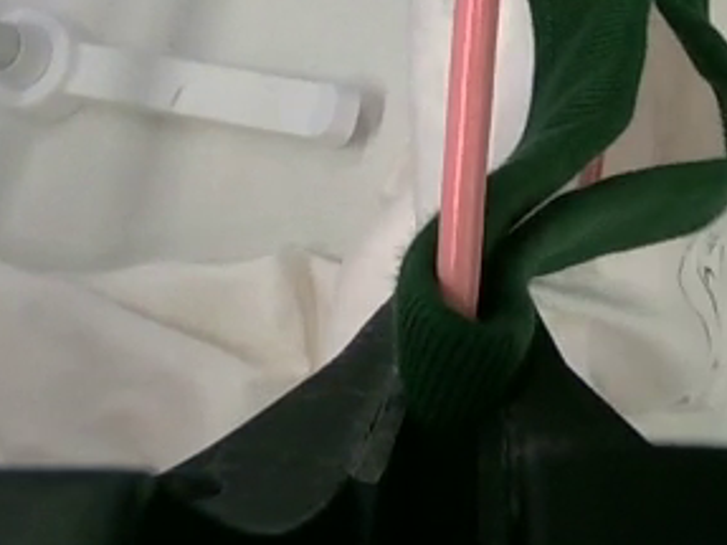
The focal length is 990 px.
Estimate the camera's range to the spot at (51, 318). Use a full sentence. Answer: The camera is separated from the spot at (51, 318) by 51.1 cm.
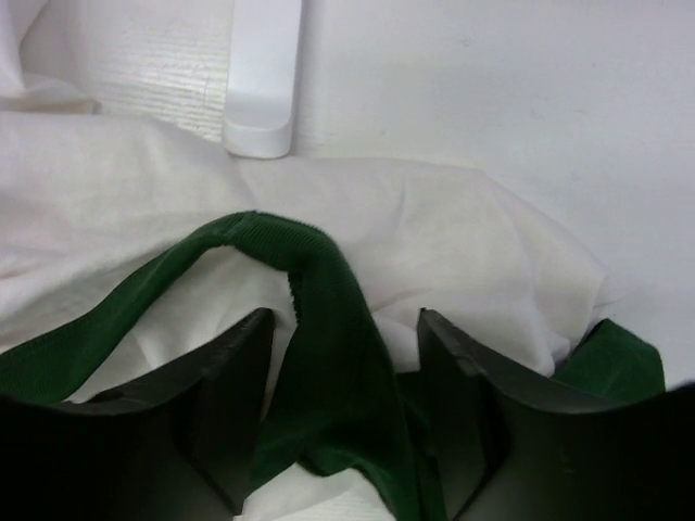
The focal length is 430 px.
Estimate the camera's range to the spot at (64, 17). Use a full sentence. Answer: The camera is separated from the spot at (64, 17) by 19.1 cm.
